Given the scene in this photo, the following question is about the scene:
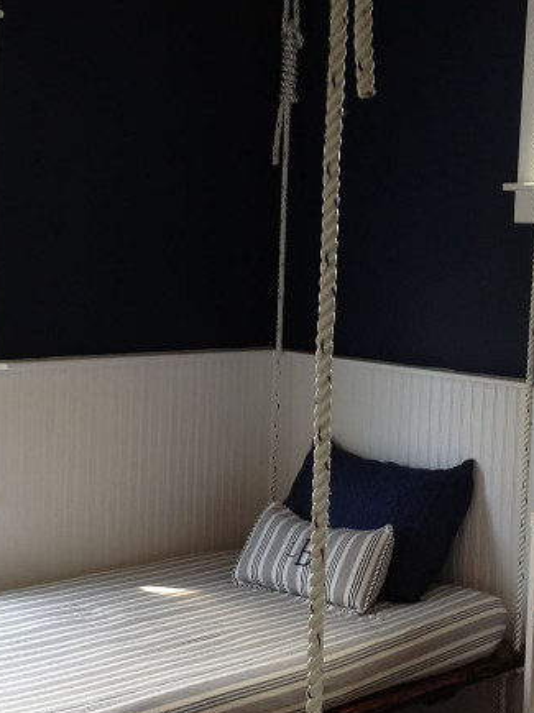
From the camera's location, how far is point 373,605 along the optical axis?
13.4ft

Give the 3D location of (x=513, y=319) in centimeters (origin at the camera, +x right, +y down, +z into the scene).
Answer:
(81, -12, 430)

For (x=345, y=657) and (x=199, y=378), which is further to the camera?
(x=199, y=378)

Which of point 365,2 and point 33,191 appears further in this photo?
point 33,191

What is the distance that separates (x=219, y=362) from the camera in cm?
483

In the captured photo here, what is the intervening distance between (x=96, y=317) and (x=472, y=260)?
130 centimetres

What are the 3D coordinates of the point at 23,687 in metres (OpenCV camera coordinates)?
(-0.61, 0.83, 3.27)

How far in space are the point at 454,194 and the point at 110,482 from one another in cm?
154

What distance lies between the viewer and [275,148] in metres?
4.82

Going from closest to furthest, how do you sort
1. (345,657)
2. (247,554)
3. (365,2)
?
(365,2), (345,657), (247,554)

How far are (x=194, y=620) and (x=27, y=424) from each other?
0.87 m

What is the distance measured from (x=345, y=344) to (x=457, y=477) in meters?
0.76

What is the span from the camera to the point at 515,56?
4257mm

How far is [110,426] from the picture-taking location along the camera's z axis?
4472 millimetres

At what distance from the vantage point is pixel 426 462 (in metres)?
4.53

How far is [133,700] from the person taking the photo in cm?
322

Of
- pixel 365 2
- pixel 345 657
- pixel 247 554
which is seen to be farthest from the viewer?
pixel 247 554

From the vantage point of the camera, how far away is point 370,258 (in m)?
4.74

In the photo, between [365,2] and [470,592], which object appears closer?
[365,2]

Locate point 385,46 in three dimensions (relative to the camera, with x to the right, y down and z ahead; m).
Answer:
(0.42, -1.11, 4.65)

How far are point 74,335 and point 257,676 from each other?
1.46m

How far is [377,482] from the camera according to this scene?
4.41 metres

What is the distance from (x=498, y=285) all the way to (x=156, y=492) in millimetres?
1399
